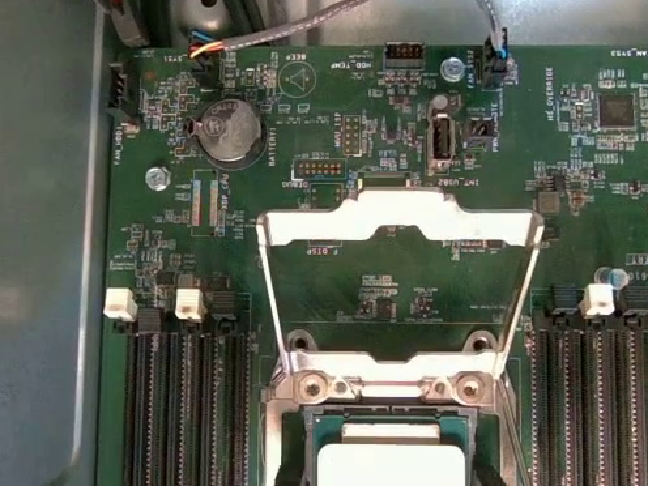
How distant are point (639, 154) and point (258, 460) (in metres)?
0.15

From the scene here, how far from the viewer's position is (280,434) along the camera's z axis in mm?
155

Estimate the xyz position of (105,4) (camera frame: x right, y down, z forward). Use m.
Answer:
(-0.062, -0.068, 0.153)

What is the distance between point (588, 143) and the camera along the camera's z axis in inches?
6.26

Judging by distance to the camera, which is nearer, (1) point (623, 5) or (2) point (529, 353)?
(2) point (529, 353)

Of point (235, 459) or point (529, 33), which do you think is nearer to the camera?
point (235, 459)

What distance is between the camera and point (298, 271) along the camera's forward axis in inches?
6.40

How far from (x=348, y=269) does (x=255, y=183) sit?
0.04 m

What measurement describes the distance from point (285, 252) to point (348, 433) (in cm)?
5.8

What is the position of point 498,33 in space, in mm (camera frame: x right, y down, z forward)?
(46, -55, 134)

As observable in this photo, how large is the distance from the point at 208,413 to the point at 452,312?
0.265 ft

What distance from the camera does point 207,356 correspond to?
15.8 centimetres

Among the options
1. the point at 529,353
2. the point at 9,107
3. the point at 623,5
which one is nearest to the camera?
the point at 9,107

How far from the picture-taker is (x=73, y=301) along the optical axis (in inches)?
6.11

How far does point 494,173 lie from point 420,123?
0.093 ft

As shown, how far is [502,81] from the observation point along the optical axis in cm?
16.4

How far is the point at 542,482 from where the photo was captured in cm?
14.6

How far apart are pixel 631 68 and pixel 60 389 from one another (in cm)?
19.9

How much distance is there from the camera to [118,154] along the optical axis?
17.2 cm

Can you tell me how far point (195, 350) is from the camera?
158 mm

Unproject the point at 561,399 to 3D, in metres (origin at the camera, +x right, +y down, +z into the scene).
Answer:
(0.071, 0.047, 0.148)

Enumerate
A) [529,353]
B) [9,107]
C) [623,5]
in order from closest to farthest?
[9,107]
[529,353]
[623,5]

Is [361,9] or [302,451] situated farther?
[361,9]
